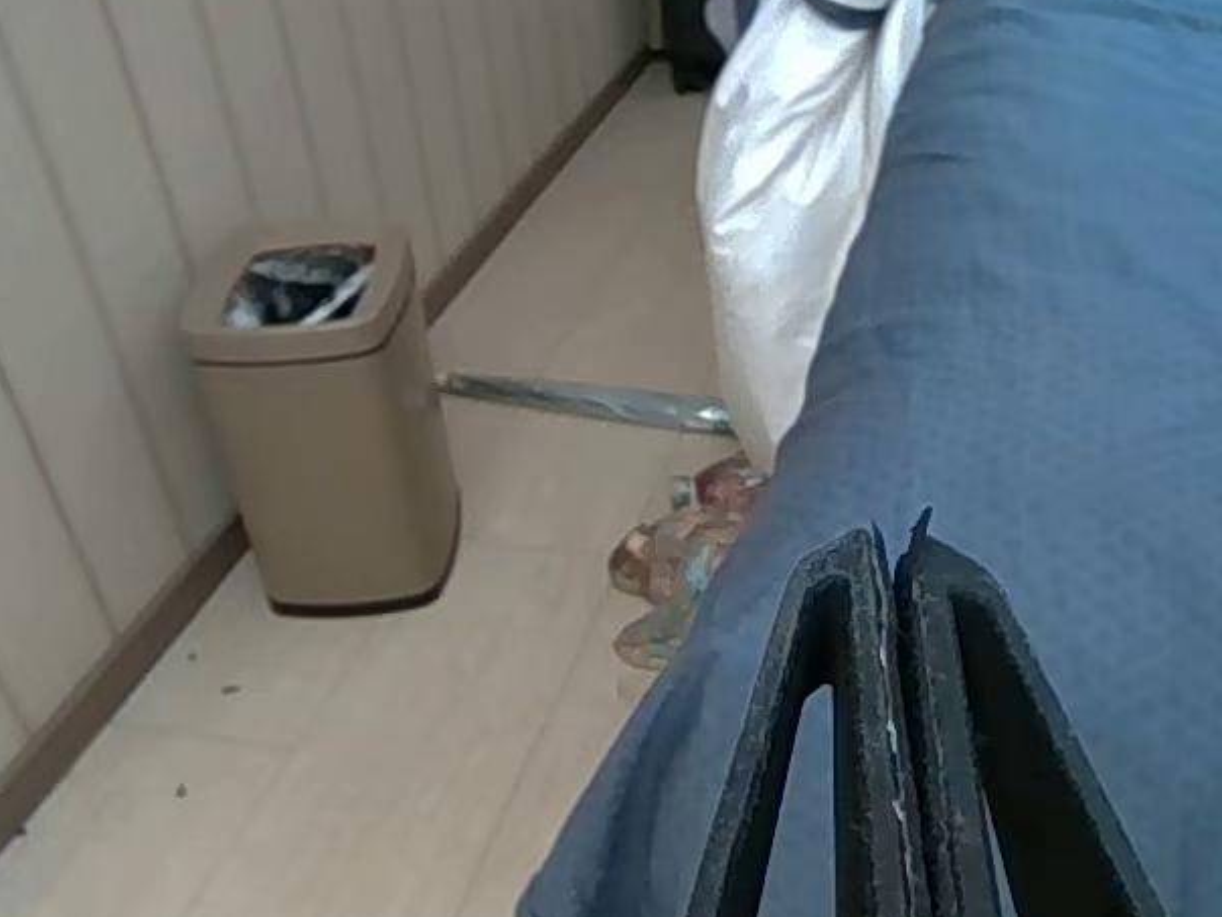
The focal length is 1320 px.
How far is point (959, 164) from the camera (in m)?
0.51
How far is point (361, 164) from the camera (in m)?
1.24
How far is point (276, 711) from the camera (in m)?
0.96
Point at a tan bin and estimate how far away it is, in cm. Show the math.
Pixel: (316, 389)
Endpoints: (221, 439), (438, 397)
Size in the image = sqrt((438 - 221)**2 + (439 - 397)**2) = 221 px
True size ~ 16.4 cm
Distance = focal length * true size / size in the image = 1320 * 16.4 / 221 = 98.0 cm
